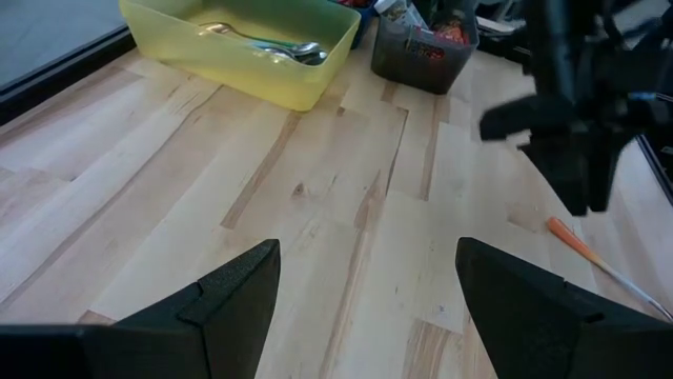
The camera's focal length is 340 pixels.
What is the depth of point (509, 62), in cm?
63.3
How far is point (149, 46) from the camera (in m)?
0.407
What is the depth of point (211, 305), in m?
0.065
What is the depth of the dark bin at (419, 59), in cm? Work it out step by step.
True span ≈ 15.3 cm
Opposite edges: (371, 63), (477, 42)
Span in pixels = √((477 − 371)² + (63 − 42)²) = 108 px
Depth = focal length × true span / span in pixels = 340 × 15.3 / 108 = 48.2 cm
